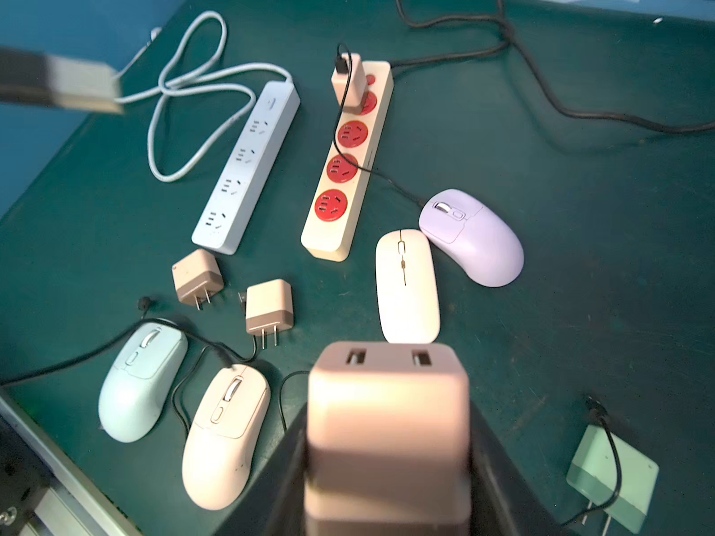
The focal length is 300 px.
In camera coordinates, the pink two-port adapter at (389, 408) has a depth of 0.072 meters.
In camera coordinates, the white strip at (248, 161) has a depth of 0.385 meters.
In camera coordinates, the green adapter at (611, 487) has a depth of 0.208 meters.
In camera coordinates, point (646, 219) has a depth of 0.279 meters.
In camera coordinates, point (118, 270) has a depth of 0.412 meters.
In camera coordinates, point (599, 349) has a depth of 0.255 meters.
